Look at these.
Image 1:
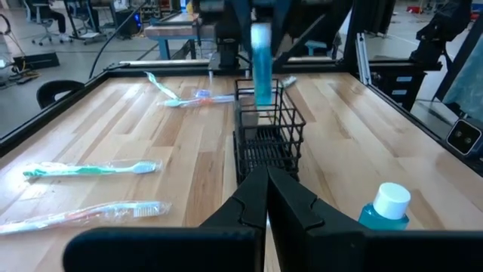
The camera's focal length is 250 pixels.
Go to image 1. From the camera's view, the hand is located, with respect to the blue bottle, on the left.
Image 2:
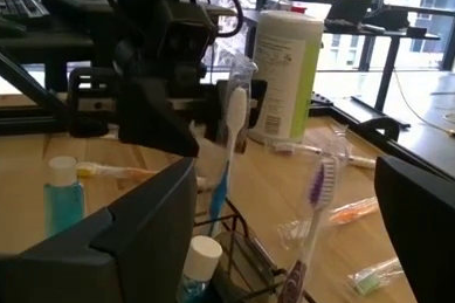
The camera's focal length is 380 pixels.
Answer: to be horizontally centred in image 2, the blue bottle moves right.
